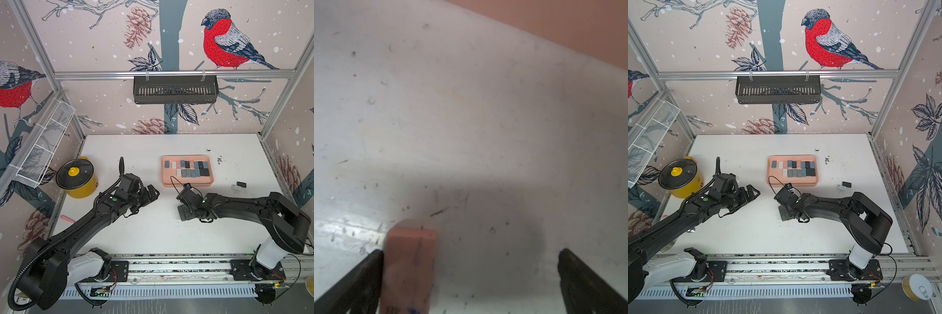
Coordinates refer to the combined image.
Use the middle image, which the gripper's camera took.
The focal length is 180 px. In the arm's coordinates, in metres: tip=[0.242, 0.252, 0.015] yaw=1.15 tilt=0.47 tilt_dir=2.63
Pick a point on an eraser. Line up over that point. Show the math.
Eraser: pixel (411, 264)
Where the gripper would land: (472, 252)
Error right in the picture ≈ -0.030 m
Error up in the picture ≈ 0.001 m
Picture right, in the arm's axes = (cos(yaw), sin(yaw)) = (cos(1.15), sin(1.15)) = (0.408, 0.913)
Picture up, in the arm's axes = (-sin(yaw), cos(yaw)) = (-0.913, 0.408)
Move = error right * picture right + error up * picture up = -0.030 * (0.408, 0.913) + 0.001 * (-0.913, 0.408) = (-0.013, -0.027) m
Target = tip + move = (0.242, 0.252) + (-0.013, -0.027) = (0.229, 0.225) m
Length of the move = sqrt((-0.013)^2 + (-0.027)^2) = 0.030 m
Lined up to begin with (within 0.02 m)? 0.030 >= 0.02, so no
